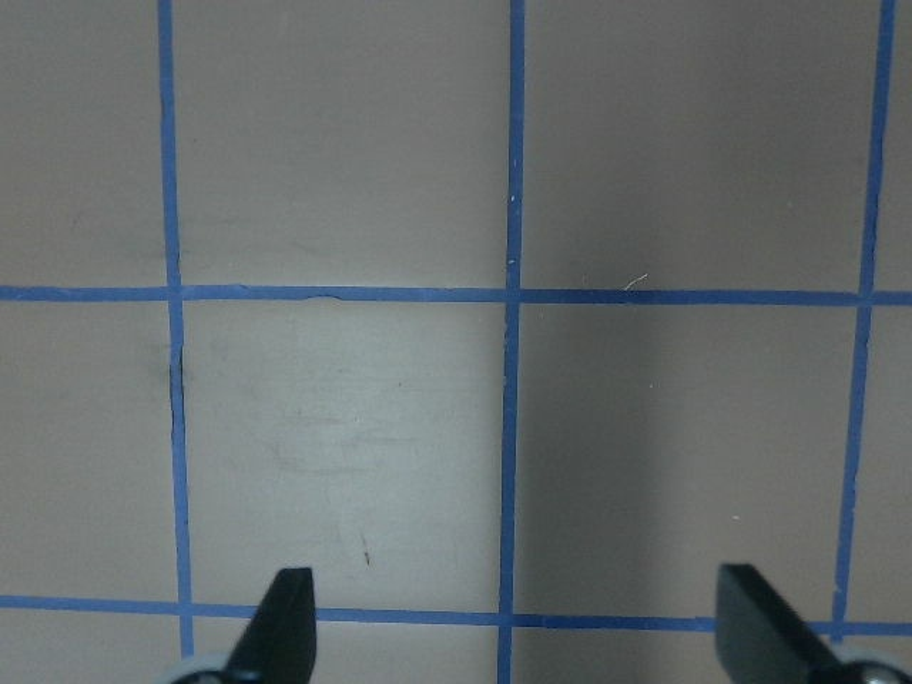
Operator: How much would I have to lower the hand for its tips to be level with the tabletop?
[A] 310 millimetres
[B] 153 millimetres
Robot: A
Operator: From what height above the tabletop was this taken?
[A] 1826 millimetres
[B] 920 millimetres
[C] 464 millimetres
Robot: C
